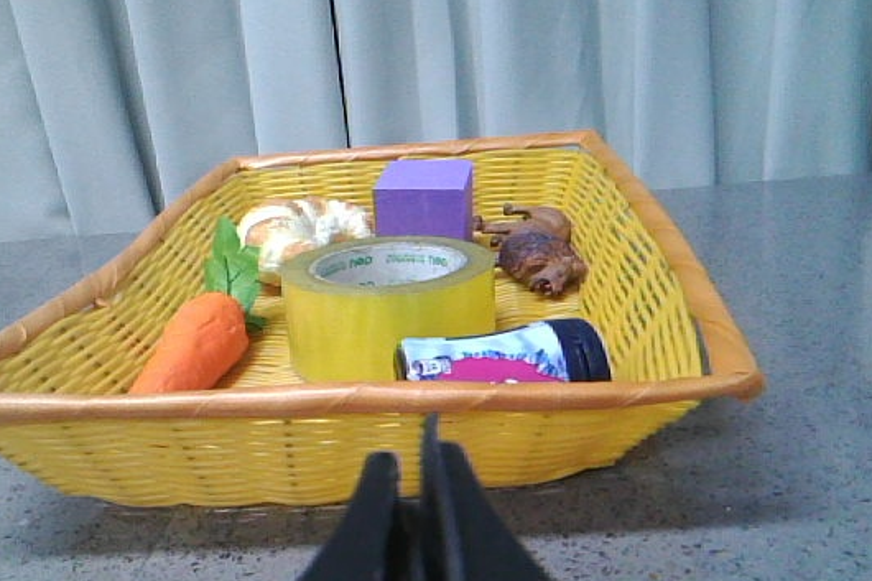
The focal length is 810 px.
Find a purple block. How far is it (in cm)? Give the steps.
Pixel: (423, 198)
Endpoints: (374, 200), (473, 200)
Apparent span = 473 - 374 = 99 px
Physical span: about 6.3 cm
Depth = focal length * physical span / apparent span = 810 * 6.3 / 99 = 51.5 cm
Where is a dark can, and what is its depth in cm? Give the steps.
Pixel: (505, 354)
Endpoints: (398, 354), (606, 349)
Apparent span = sqrt((606 - 398)^2 + (354 - 349)^2) = 208 px
Physical span: about 7.9 cm
Depth = focal length * physical span / apparent span = 810 * 7.9 / 208 = 30.8 cm
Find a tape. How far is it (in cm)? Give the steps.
Pixel: (387, 306)
Endpoints: (285, 311), (496, 306)
Apparent span = sqrt((496 - 285)^2 + (311 - 306)^2) = 211 px
Physical span: about 10.4 cm
Depth = focal length * physical span / apparent span = 810 * 10.4 / 211 = 39.9 cm
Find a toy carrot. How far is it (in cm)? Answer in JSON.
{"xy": [194, 344], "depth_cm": 39.2}
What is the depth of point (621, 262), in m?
0.415
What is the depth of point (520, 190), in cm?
60.2
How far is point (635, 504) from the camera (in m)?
0.296
